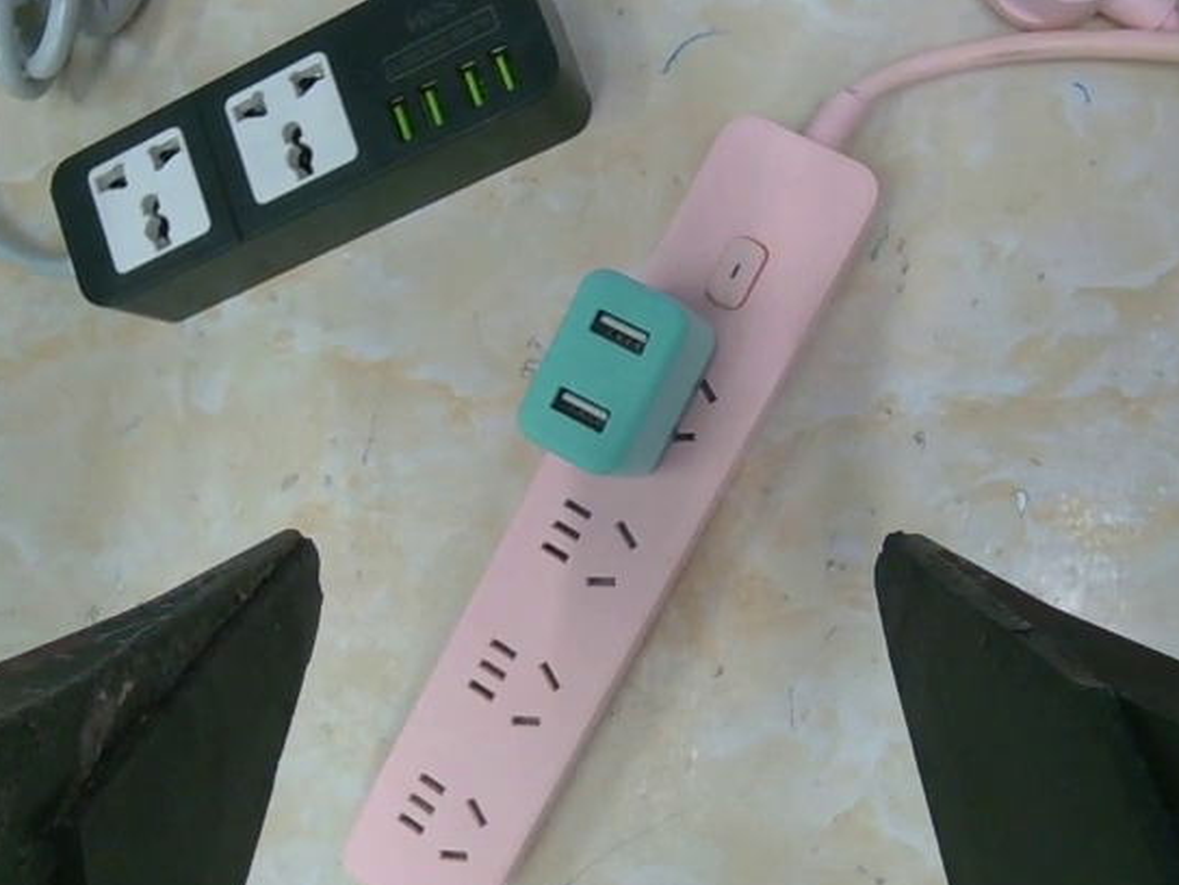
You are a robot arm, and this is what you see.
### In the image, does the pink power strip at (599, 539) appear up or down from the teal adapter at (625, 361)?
down

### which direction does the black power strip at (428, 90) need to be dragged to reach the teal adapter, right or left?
right

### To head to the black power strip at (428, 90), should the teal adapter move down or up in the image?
up

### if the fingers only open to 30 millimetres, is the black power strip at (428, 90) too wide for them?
yes

